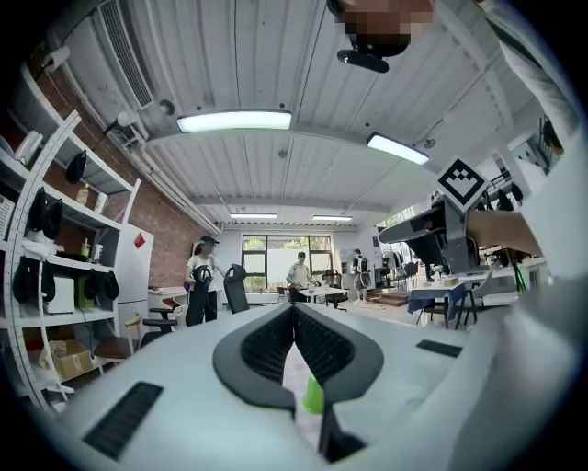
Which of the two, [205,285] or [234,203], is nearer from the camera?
[205,285]

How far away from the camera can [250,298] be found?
168.89 inches

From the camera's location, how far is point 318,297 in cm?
267.6

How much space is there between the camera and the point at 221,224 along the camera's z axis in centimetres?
457.9

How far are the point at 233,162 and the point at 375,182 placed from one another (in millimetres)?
2921

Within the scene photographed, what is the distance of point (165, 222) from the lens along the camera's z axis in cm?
226.5

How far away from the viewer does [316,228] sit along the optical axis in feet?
16.428

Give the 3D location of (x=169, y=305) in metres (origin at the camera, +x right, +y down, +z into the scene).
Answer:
(-1.882, 1.089, 1.599)

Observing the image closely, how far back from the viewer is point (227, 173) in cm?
237.4

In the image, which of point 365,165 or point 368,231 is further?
point 368,231

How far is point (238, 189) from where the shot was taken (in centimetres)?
289.2

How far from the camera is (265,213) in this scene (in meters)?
3.388

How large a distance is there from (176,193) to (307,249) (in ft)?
13.344

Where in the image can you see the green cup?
[314,395]

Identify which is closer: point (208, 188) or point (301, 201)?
point (208, 188)

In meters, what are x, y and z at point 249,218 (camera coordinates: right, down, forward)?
(-1.371, -0.548, 4.403)

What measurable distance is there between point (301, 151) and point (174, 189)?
232.8 centimetres

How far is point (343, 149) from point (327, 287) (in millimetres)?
2421
